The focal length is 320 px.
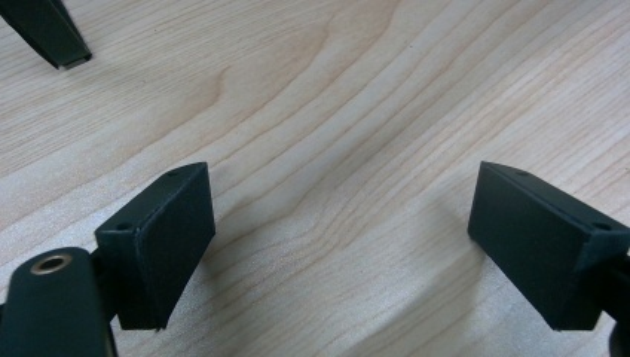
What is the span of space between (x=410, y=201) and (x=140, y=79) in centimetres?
12.4

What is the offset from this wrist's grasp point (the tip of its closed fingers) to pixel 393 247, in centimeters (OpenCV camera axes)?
(1.8, 1.7, 0.3)

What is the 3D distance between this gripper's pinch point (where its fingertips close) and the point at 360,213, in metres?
0.01

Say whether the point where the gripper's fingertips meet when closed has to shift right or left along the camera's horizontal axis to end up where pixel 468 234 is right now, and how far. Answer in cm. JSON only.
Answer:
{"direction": "right", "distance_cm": 4.1}

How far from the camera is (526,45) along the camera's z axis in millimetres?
152

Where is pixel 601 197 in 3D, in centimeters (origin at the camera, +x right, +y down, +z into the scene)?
(10.7, 0.7, 11.9)

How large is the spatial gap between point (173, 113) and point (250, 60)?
4.2 cm

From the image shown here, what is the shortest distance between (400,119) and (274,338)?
0.10 m

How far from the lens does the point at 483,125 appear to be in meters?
0.14

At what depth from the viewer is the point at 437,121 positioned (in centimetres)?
13.3

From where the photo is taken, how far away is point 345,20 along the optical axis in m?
0.15

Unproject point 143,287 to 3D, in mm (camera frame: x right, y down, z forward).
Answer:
(-35, 22, 65)

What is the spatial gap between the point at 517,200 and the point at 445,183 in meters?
0.05

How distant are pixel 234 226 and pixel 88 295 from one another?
6.5 cm

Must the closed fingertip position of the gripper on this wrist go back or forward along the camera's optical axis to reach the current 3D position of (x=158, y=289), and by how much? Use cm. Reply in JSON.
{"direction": "back", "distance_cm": 4.5}

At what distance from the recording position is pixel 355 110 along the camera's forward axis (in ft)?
0.44

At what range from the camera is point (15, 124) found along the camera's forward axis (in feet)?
0.42

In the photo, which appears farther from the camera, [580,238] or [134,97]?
[134,97]

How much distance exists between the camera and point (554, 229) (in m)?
0.07

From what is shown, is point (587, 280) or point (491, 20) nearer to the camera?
point (587, 280)

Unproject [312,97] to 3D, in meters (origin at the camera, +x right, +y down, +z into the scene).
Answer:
(-0.001, -0.034, 0.136)

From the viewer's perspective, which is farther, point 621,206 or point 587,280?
point 621,206

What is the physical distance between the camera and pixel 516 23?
15.7 cm

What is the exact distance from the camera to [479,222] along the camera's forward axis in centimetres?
9.8

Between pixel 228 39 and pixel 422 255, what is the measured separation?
12.5 centimetres
